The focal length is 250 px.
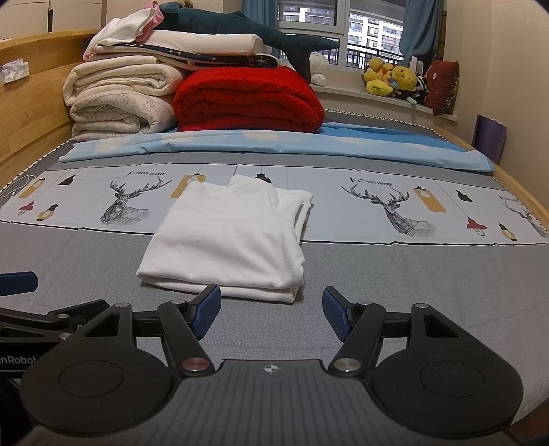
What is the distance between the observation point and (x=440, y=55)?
1395 millimetres

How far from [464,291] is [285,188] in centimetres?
43.5

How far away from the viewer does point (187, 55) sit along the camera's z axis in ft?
2.69

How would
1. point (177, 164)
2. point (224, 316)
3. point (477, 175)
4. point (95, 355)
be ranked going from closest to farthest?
point (95, 355) < point (224, 316) < point (177, 164) < point (477, 175)

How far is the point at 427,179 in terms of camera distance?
2.248ft

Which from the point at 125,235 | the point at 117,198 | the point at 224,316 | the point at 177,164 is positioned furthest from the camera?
the point at 177,164

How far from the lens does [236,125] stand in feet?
2.99

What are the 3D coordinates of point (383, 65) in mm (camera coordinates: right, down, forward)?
(718, -1053, 1281)

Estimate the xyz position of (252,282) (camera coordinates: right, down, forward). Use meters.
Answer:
(-0.024, 0.068, 0.332)

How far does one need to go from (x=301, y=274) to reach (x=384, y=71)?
5.172ft

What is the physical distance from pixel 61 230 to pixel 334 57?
91.30 inches

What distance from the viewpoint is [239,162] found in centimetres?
71.0

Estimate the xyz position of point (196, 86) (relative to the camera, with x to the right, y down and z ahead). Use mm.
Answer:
(-269, -516, 797)

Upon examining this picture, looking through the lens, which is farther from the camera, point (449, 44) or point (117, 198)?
point (449, 44)

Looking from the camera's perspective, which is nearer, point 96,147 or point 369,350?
point 369,350

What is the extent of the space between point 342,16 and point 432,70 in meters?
1.00

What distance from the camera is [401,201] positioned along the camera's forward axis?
565 mm

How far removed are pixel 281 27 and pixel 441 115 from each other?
1.47 m

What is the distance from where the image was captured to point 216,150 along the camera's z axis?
2.541 ft

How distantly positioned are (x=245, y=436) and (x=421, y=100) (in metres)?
1.79

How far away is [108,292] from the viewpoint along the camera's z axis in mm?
322

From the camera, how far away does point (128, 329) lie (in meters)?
0.07

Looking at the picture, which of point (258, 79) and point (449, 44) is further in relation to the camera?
point (449, 44)
